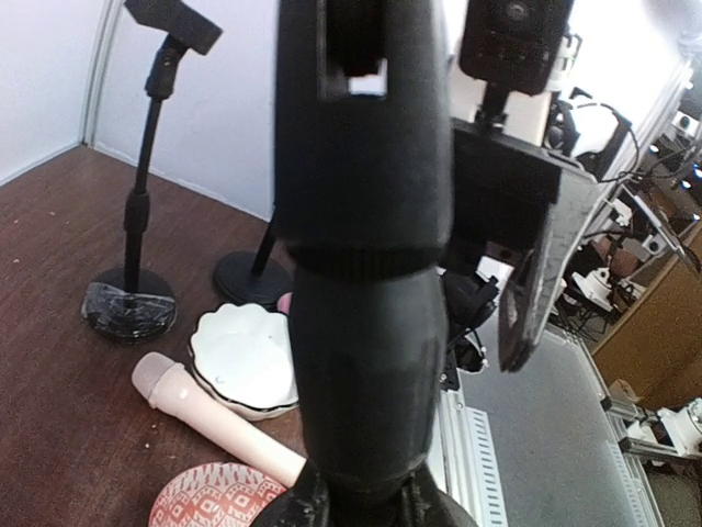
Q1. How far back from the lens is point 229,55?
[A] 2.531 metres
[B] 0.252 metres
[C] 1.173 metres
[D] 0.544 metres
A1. D

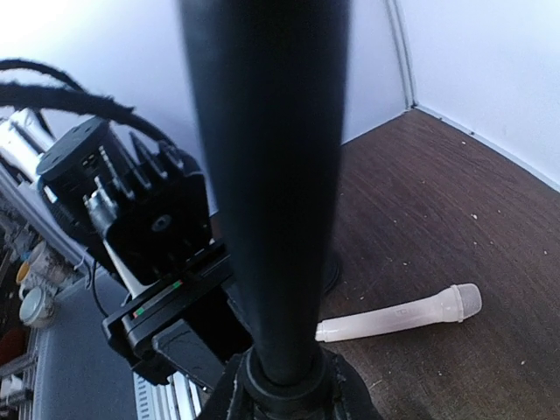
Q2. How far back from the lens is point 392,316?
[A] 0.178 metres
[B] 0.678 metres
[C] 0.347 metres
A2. C

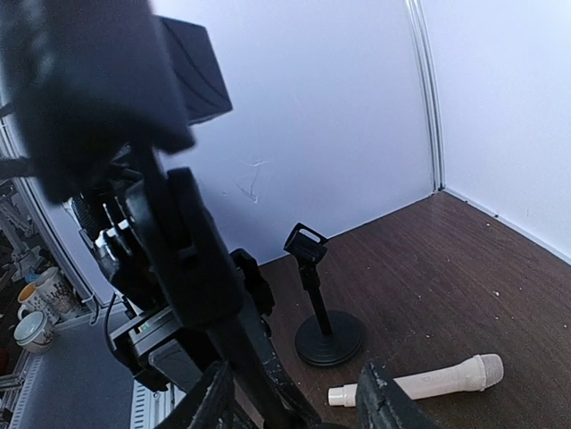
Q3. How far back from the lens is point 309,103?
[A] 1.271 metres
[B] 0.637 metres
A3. B

